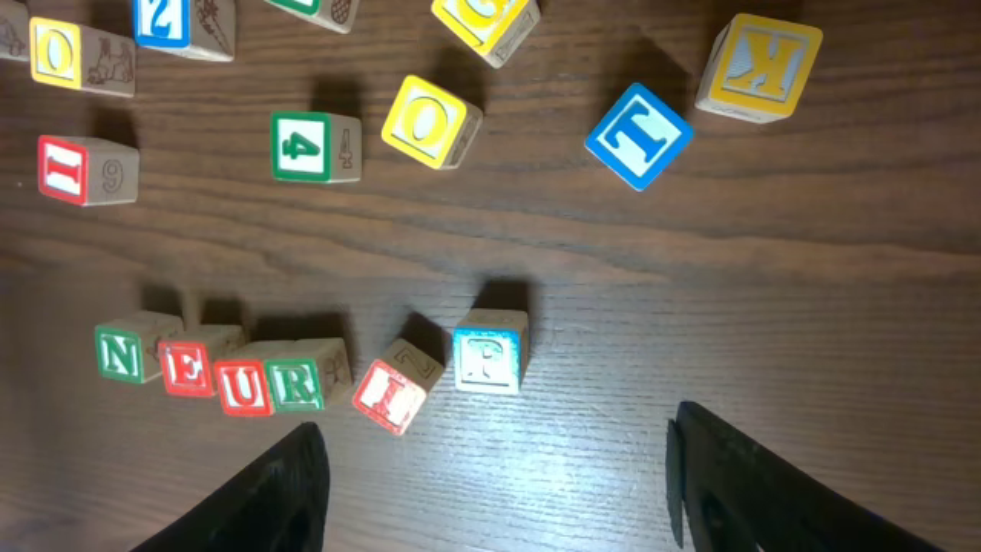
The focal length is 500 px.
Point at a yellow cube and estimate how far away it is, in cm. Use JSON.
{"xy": [431, 129], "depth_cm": 20.6}
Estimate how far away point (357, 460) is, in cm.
28.6
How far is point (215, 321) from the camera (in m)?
0.288
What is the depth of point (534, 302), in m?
0.243
